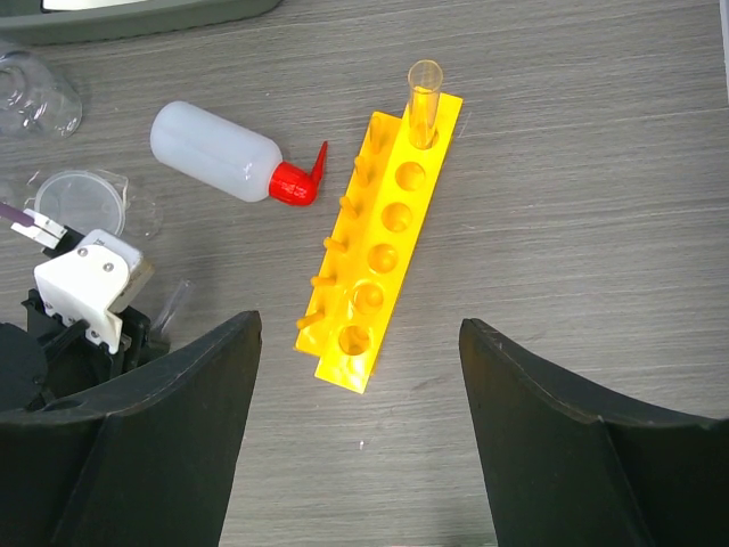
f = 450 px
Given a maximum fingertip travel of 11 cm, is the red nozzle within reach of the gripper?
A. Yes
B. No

B

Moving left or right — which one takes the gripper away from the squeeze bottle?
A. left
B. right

B

